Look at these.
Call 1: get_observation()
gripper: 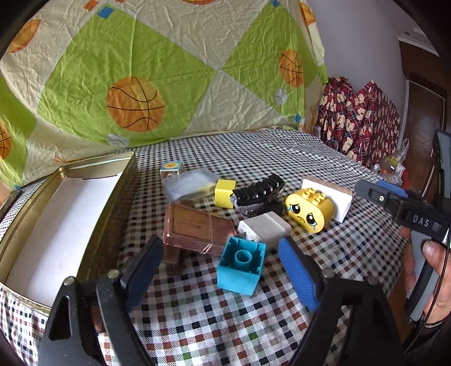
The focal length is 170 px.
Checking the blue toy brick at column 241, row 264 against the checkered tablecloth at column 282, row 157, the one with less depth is the blue toy brick.
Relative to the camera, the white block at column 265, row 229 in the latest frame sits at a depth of 165mm.
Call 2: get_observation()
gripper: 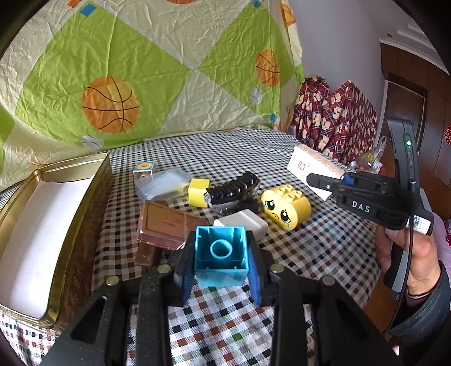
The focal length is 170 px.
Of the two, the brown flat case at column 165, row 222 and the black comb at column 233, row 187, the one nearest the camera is the brown flat case.
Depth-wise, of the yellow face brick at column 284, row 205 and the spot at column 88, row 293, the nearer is the spot at column 88, row 293.
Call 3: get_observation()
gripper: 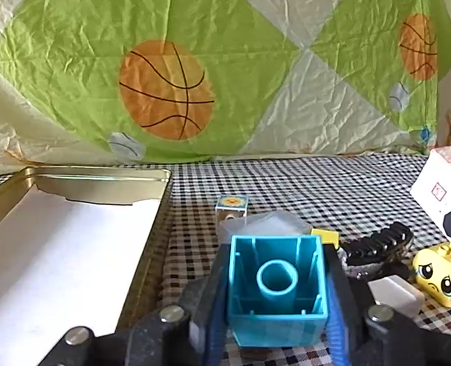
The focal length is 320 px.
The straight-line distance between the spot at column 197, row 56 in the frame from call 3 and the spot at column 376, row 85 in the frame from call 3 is 368mm.
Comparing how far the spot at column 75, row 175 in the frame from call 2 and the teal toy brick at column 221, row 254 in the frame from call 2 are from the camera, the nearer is the teal toy brick at column 221, row 254 in the frame from call 2.
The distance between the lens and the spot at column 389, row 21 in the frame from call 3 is 538mm.
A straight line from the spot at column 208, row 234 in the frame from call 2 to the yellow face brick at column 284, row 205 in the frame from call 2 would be 115mm long.
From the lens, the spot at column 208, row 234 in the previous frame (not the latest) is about 111mm away.
